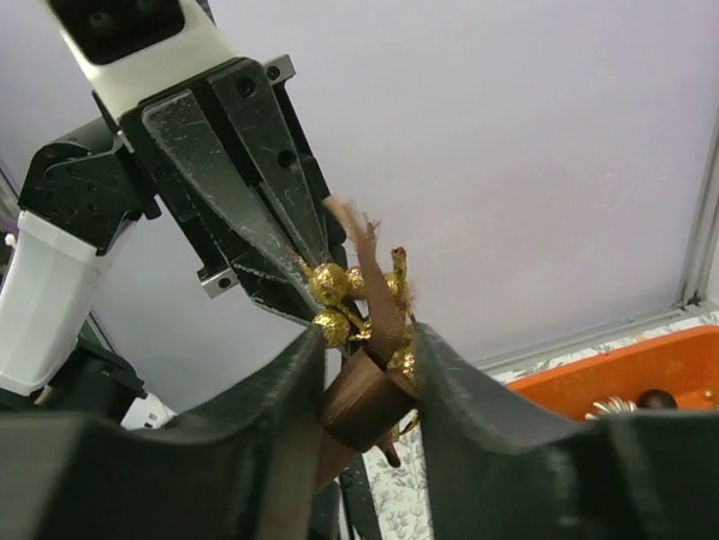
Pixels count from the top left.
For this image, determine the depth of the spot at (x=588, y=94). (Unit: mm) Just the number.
665
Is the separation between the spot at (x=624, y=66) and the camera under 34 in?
yes
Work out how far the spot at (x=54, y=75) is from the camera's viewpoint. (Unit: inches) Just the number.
22
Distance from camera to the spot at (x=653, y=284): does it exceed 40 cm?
yes
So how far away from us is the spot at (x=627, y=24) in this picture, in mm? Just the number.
627
